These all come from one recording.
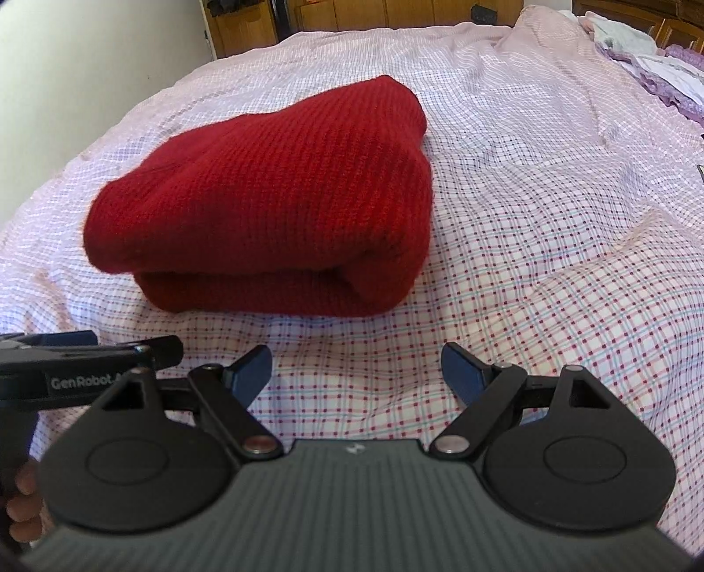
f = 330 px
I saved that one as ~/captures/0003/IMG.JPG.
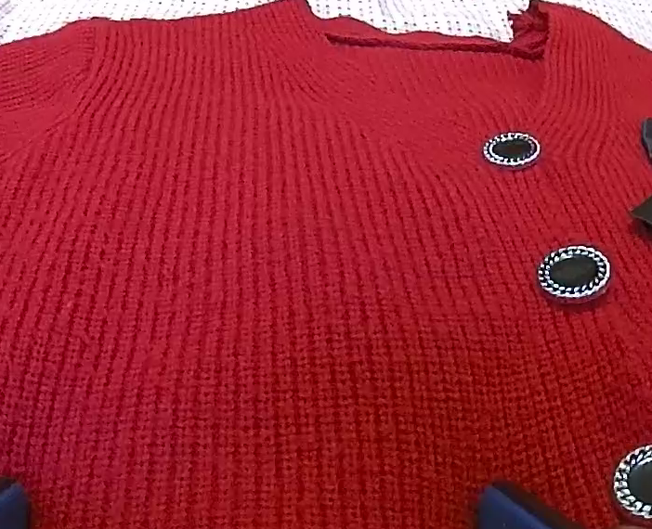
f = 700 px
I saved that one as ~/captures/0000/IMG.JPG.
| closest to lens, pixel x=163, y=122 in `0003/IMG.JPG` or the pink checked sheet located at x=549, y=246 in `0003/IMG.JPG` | The pink checked sheet located at x=549, y=246 in `0003/IMG.JPG` |
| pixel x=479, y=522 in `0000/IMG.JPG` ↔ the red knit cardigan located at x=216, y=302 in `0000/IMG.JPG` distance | 8.9 centimetres |
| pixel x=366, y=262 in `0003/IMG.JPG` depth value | 14.0 centimetres |
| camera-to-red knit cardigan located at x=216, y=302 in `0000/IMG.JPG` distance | 18.3 centimetres |
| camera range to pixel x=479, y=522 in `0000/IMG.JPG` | 13.3 centimetres |
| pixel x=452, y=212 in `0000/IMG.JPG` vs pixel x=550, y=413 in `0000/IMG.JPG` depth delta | 6.4 centimetres |
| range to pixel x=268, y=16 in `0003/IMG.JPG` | 242.5 centimetres |
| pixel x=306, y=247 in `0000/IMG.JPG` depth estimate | 20.3 centimetres |
